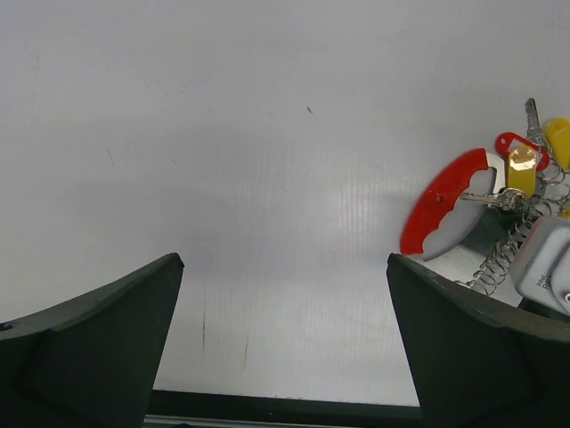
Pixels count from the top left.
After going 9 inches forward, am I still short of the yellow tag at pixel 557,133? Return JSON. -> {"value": false}
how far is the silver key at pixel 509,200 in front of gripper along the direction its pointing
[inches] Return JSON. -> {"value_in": 5.1}
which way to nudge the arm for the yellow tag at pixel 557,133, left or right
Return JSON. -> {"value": "right"}
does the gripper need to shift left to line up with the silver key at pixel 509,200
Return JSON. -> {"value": false}
